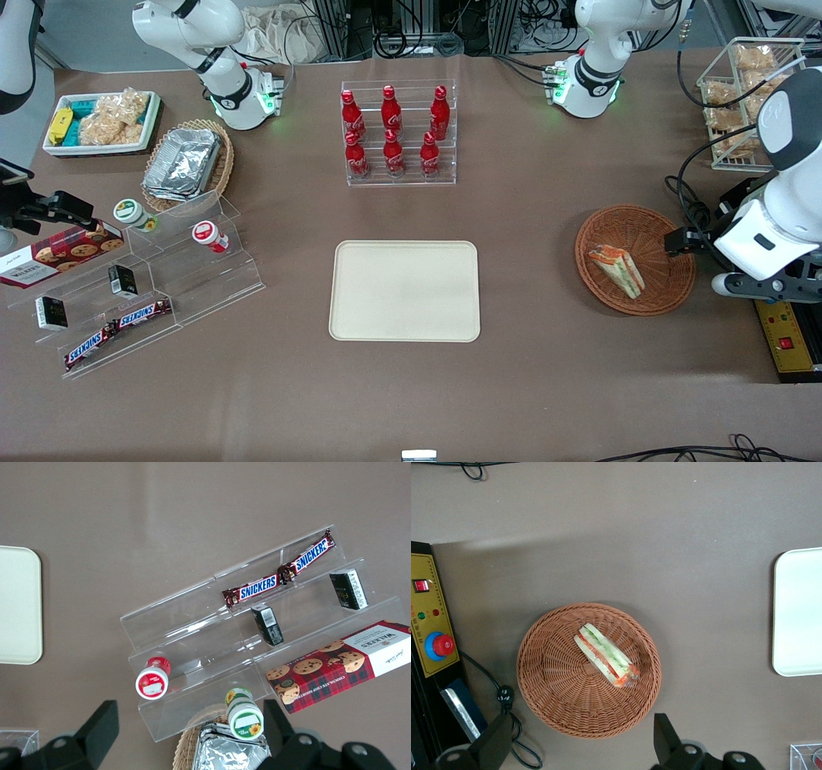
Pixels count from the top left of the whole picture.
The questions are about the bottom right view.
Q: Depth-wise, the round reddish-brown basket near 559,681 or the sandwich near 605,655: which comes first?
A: The sandwich.
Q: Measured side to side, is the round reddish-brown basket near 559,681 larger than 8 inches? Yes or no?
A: Yes.
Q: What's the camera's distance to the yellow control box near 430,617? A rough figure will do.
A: 19 inches.
